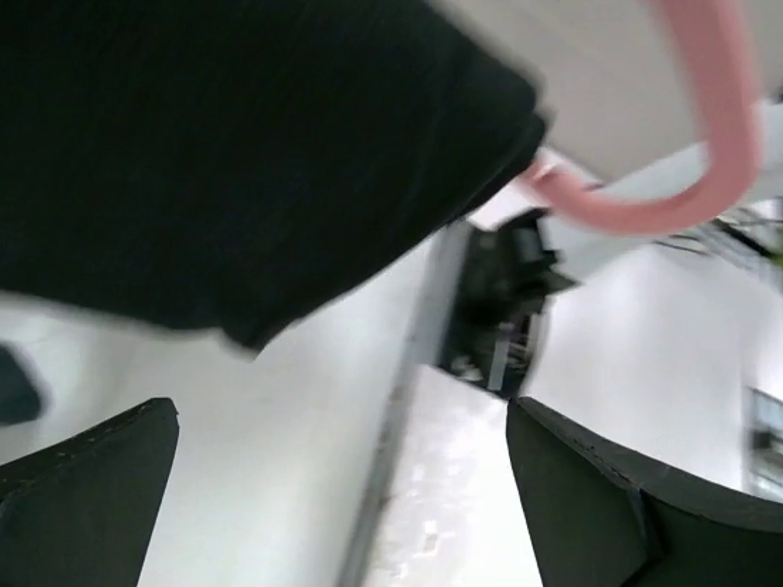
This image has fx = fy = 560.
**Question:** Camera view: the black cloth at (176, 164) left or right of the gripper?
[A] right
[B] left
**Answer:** B

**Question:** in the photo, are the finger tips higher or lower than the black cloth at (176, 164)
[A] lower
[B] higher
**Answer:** A

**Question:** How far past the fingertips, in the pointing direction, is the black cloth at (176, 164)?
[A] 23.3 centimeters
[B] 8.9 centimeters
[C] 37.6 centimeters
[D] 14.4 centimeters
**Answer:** B

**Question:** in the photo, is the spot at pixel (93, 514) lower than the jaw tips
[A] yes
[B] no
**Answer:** A

